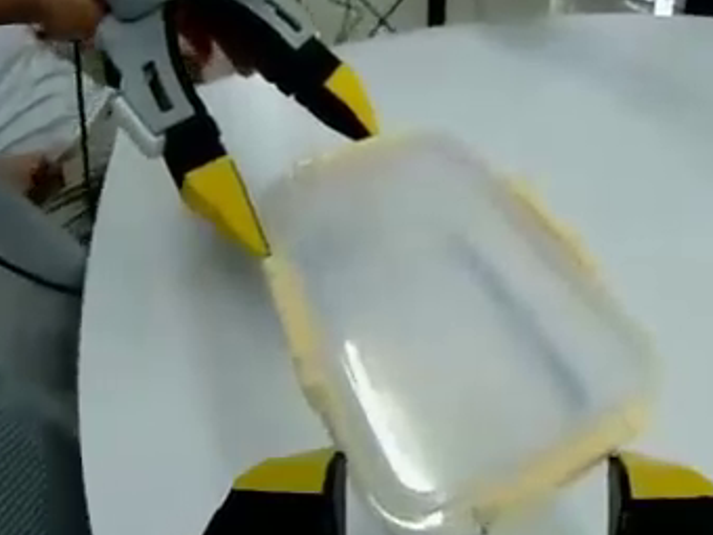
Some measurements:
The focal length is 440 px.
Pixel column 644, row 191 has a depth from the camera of twenty-seven centimetres.
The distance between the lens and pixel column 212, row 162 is eighteen centimetres.
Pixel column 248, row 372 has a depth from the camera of twenty-three centimetres.
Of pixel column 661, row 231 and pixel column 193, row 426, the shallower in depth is pixel column 193, row 426.
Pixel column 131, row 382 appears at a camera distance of twenty-three centimetres.
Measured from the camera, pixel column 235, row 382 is twenty-two centimetres away.
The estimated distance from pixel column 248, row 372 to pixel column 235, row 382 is one centimetre.
